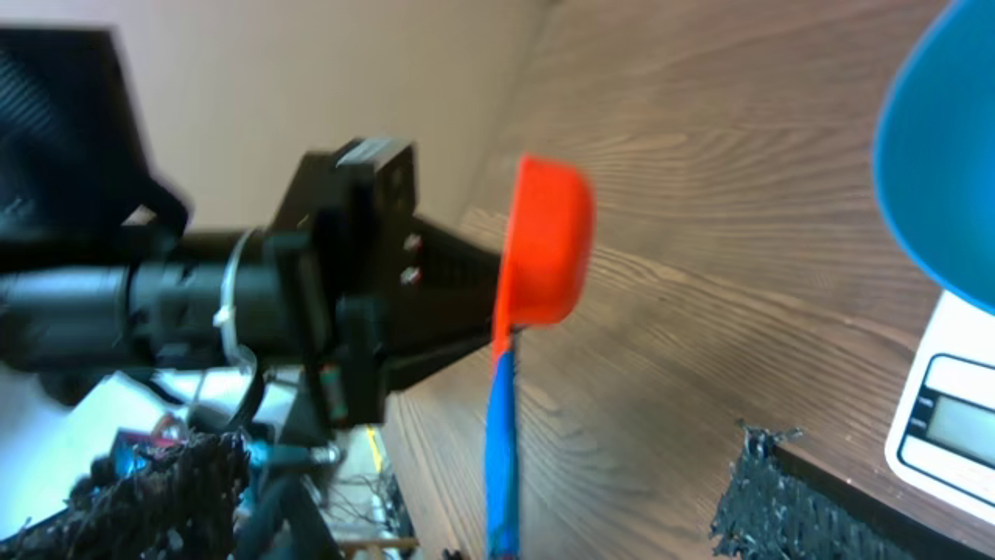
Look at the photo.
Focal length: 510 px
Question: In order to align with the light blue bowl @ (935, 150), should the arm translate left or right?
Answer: Right

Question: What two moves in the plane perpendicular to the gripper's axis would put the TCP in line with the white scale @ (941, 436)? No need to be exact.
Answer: 8 inches right, 3 inches down

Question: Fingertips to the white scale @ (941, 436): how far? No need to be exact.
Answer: 9 inches

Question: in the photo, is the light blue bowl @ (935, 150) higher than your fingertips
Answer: Yes

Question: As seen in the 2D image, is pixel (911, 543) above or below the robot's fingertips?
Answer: Below

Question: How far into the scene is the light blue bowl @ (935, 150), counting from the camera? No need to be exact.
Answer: 8 inches

